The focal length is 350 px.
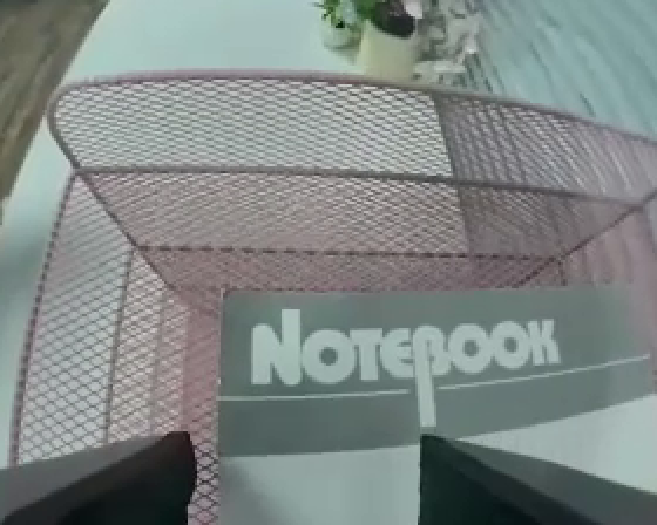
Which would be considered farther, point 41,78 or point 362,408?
point 41,78

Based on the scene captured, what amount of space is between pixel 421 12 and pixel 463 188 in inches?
14.38

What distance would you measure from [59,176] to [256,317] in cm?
46.4

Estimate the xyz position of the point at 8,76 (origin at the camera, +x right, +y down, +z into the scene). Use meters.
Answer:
(-1.755, -1.030, 1.372)

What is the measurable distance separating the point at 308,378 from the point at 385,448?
0.037 metres

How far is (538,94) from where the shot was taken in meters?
0.328

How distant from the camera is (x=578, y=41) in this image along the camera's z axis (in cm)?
26.4

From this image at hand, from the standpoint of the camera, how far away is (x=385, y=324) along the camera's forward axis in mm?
132

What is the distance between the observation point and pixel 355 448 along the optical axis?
115 millimetres

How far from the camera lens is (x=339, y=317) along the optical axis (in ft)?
0.428

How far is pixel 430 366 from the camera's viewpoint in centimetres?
13.0

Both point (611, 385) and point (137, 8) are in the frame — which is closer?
point (611, 385)

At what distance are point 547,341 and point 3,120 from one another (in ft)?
7.025

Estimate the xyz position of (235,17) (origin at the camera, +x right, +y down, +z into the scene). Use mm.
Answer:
(-167, -454, 560)

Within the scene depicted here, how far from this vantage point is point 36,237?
36.9 cm

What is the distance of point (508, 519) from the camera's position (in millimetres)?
50

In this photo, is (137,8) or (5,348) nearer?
(5,348)
